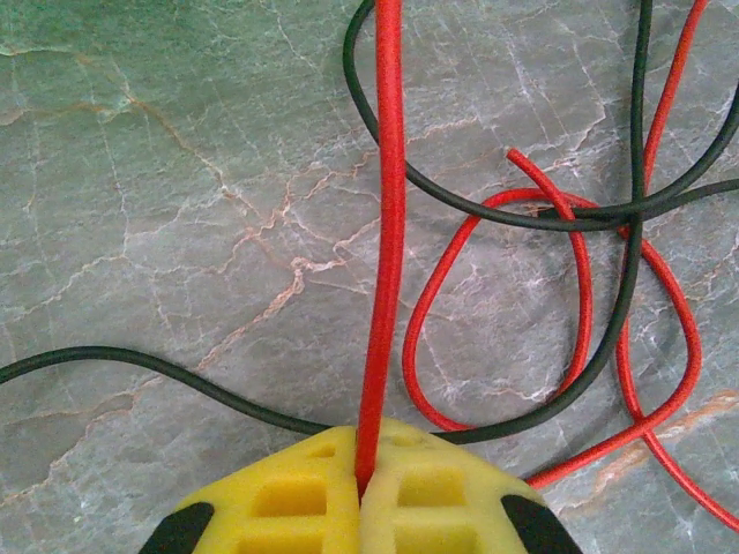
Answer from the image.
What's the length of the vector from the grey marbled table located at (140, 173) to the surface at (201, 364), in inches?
2.1 in

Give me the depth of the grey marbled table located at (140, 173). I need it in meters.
0.122 m

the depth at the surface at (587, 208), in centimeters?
13.0 cm

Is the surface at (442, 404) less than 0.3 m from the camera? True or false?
true

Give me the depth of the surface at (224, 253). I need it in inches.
4.8 in

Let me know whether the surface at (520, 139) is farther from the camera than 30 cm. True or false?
false

